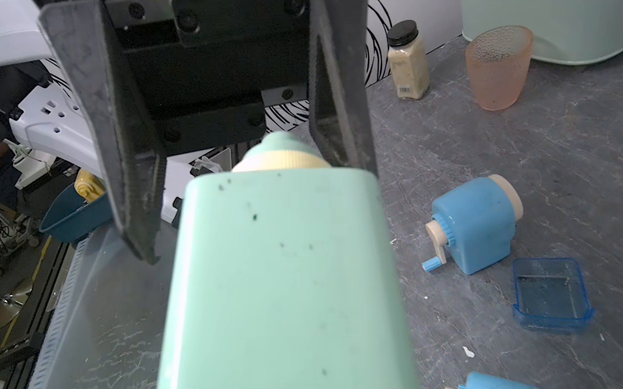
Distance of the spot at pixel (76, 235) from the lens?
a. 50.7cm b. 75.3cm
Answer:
b
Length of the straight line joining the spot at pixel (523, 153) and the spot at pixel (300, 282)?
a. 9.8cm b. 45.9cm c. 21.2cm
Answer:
b
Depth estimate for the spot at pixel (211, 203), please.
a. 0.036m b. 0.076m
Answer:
b
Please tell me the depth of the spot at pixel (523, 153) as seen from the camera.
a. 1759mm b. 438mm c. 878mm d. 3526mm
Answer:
b
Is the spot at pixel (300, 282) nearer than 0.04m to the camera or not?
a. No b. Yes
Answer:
a
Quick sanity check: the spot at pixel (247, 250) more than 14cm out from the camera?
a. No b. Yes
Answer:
a
